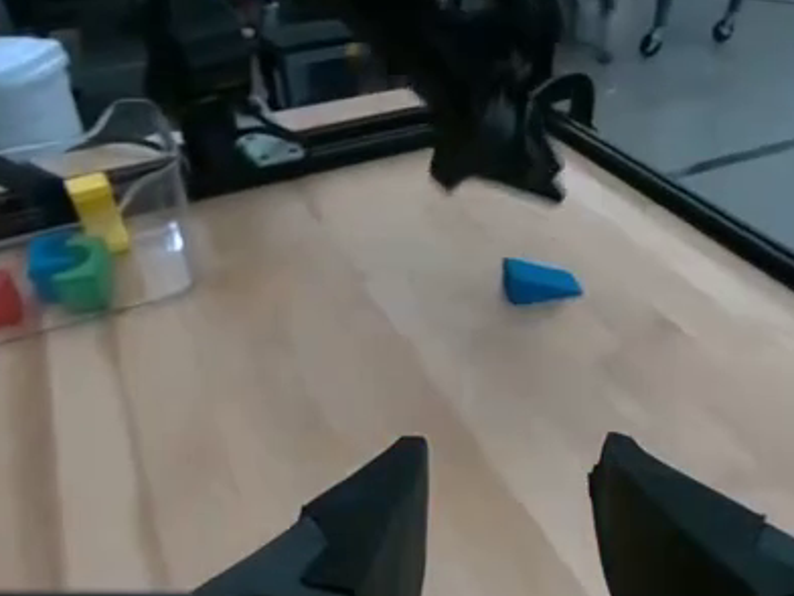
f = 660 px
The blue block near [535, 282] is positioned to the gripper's right.
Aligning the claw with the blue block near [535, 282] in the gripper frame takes 4.8 centimeters right and 7.8 centimeters down.
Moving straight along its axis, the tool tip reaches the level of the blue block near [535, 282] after 39.7 centimeters.
